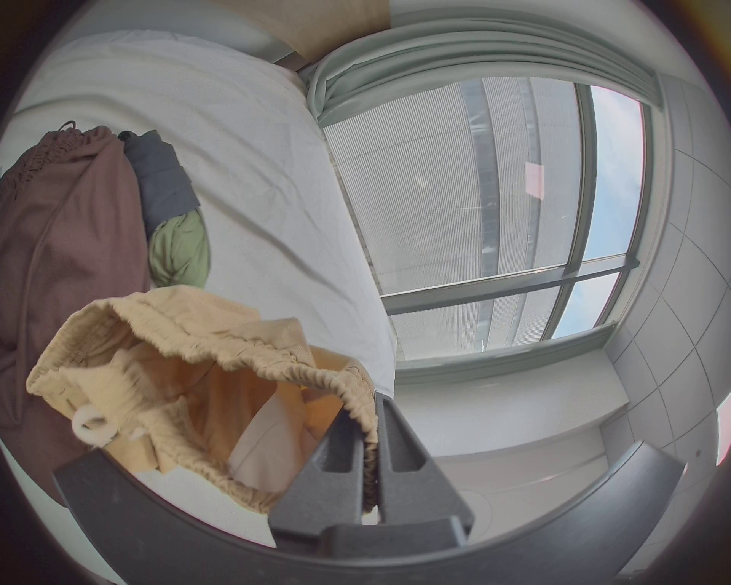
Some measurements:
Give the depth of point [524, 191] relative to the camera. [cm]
About 94.2 centimeters.

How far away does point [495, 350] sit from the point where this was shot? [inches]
Roughly 66.1 inches.

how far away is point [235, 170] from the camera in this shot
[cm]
I'd estimate 33.3 centimeters.

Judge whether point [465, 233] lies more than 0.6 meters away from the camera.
yes

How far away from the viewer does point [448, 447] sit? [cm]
Point [448, 447] sits about 151.8 centimeters away.

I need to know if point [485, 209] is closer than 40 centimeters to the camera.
no

